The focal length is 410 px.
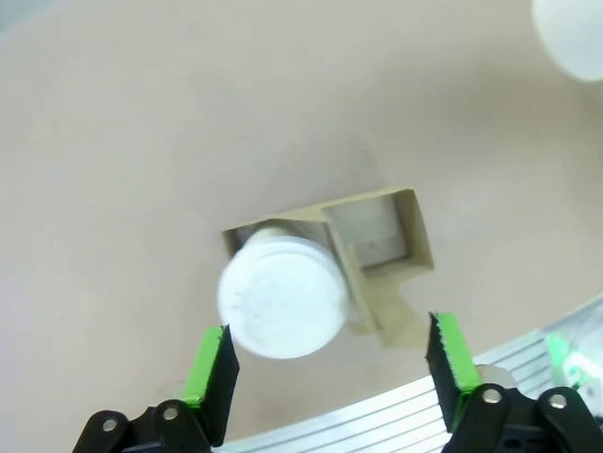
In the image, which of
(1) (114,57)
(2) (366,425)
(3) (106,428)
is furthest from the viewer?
(2) (366,425)

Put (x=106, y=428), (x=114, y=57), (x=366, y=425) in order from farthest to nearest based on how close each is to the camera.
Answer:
1. (x=366, y=425)
2. (x=114, y=57)
3. (x=106, y=428)

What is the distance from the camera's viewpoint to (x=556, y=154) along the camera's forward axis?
46.3 cm

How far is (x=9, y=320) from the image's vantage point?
447 mm

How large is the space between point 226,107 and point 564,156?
1.422 feet

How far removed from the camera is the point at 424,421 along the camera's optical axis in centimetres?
63.5

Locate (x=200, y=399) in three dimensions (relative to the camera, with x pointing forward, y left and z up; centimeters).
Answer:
(10.8, 2.9, -4.9)

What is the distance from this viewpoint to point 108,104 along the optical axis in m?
0.44

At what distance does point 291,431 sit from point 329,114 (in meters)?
0.50

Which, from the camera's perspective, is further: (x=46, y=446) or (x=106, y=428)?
(x=46, y=446)

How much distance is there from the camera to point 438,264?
46.6cm

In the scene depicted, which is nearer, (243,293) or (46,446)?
(243,293)

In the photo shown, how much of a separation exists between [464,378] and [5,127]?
0.57 m

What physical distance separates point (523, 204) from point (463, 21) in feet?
0.80

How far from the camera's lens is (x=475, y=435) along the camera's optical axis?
0.08 metres

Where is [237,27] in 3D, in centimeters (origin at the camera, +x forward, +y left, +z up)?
(43.6, 7.6, 22.8)

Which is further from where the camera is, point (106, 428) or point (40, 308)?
point (40, 308)

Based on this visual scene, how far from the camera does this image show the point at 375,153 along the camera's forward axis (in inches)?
17.84

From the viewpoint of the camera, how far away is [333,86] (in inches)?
17.54

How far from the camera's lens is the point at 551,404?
0.09m

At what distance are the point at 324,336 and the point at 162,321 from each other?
250mm

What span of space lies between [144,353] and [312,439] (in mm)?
335

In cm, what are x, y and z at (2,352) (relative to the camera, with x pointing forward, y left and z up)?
(44.9, 41.7, -17.1)
